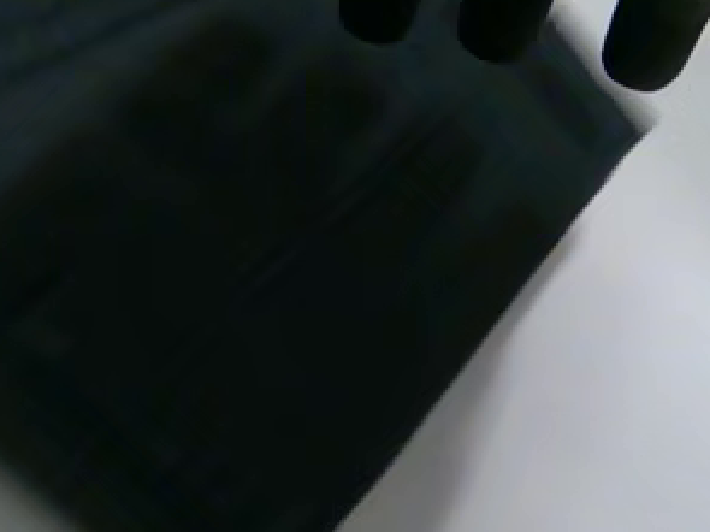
**Need depth of the surface at (687, 229) from the camera. [mm]**
314

**Need depth of the surface at (497, 314) from the camera. [mm]**
235

**Need depth of the surface at (342, 420) from the camera. [mm]**
182

**Need depth of the surface at (605, 367) from the camera. [mm]**
243

